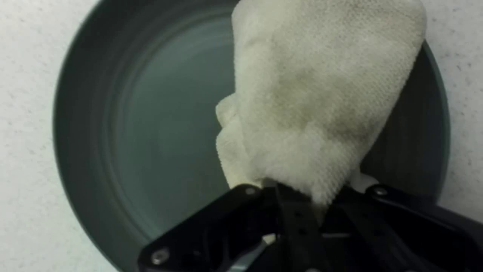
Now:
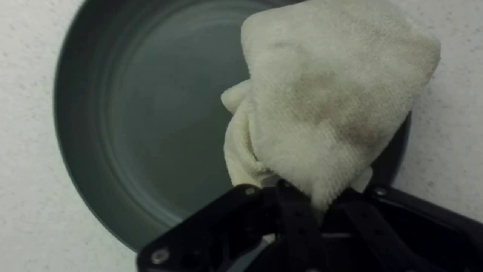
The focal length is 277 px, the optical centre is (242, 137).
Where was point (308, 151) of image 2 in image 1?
moved
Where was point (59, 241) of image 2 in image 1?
out of view
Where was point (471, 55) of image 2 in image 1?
out of view
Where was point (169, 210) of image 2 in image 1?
hidden
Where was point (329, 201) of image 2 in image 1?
on the gripper
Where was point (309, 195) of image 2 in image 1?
on the gripper
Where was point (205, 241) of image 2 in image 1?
on the gripper
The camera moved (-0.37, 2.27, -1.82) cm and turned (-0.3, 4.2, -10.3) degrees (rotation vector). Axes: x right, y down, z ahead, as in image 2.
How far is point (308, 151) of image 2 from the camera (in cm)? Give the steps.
In image 1: it moved, so can't triangulate
Depth ≈ 12.4 cm
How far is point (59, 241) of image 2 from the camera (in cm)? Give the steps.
In image 1: out of view, so can't triangulate
Depth ≈ 26.9 cm
